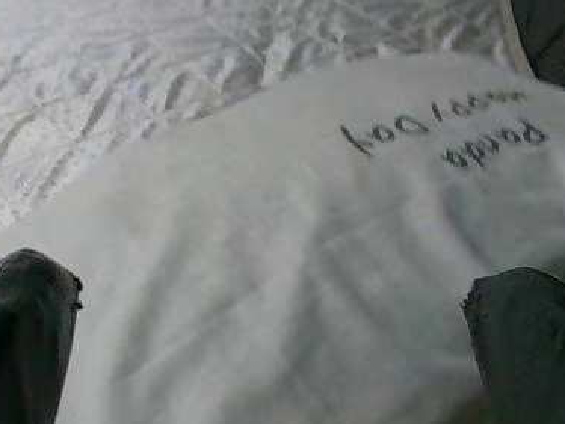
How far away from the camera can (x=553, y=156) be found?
415 millimetres

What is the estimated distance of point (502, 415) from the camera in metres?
0.094

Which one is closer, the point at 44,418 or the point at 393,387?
the point at 44,418

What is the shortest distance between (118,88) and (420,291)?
558 mm

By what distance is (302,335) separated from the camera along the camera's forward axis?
0.957ft

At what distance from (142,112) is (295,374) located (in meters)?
0.517

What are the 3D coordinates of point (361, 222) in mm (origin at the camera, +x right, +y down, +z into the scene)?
(42, 6, 341)

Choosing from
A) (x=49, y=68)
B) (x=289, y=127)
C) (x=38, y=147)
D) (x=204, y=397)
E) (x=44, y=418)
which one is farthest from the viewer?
(x=49, y=68)

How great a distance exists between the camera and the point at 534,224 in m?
0.374

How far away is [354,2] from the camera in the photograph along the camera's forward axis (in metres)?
0.946

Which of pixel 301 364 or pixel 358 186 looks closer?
pixel 301 364

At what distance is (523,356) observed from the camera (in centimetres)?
8.7

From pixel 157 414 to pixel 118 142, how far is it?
47.5 centimetres

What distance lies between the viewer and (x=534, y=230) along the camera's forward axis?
37.2 cm

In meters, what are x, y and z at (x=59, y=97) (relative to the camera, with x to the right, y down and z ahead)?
(-0.274, -0.141, 0.748)

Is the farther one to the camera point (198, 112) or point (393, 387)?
point (198, 112)

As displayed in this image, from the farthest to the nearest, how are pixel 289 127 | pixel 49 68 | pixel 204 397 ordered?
1. pixel 49 68
2. pixel 289 127
3. pixel 204 397

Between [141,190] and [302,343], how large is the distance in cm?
14.0

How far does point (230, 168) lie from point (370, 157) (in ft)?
0.276

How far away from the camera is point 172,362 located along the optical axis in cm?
27.5

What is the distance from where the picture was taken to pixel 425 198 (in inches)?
14.21

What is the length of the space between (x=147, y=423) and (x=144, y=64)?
25.03 inches

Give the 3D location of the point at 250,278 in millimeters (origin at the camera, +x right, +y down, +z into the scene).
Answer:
(-16, 33, 308)
